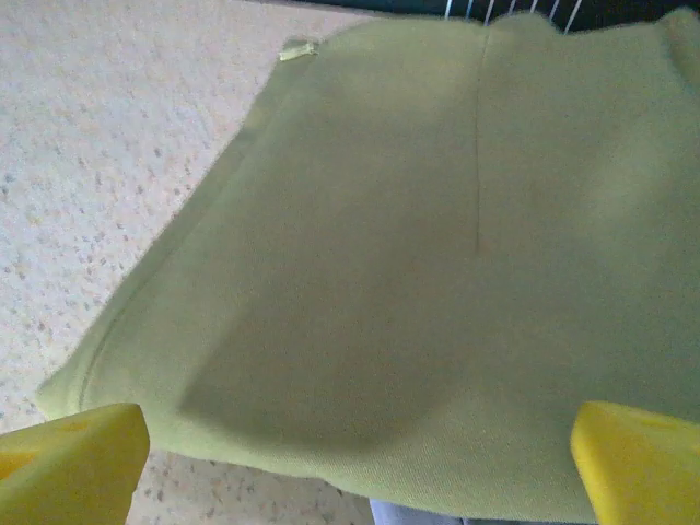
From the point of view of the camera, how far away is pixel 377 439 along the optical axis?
10.1 cm

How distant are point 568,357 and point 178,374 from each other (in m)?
0.101

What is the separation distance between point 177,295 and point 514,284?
9.7 centimetres

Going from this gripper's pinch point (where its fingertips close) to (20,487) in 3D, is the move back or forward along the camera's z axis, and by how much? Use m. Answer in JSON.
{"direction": "back", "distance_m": 0.031}

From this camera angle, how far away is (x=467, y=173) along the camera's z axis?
0.475 feet

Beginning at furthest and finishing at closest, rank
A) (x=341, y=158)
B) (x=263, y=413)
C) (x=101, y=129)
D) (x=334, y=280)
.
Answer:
(x=101, y=129)
(x=341, y=158)
(x=334, y=280)
(x=263, y=413)

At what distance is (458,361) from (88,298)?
0.553 feet

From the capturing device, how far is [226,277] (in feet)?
0.409

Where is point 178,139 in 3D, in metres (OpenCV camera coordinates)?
(-0.106, -0.078, 0.262)

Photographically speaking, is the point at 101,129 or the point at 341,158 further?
the point at 101,129

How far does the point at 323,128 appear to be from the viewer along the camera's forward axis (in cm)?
15.7

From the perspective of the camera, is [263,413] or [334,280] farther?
[334,280]

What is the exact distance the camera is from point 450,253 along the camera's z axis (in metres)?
0.130

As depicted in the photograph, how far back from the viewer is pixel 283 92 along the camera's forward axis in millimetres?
175

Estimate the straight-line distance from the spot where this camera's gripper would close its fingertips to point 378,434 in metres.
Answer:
0.011

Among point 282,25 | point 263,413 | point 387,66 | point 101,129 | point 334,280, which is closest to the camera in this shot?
point 263,413

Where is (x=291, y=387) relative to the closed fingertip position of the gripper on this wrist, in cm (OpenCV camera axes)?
(-1.6, -0.4, 1.4)

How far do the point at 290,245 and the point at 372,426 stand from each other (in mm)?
58

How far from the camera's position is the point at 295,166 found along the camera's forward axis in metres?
0.147

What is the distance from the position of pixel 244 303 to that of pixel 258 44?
288 mm

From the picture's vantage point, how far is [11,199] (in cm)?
22.4

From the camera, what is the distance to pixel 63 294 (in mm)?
192

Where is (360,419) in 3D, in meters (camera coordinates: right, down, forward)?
(0.002, 0.037, 0.104)

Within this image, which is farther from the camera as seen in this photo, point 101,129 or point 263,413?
point 101,129

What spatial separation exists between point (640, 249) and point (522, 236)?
0.034m

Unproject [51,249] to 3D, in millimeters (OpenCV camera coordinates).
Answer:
(-146, -8, 207)

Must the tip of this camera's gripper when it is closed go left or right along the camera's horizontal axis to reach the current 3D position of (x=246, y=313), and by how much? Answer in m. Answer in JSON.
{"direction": "left", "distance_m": 0.030}
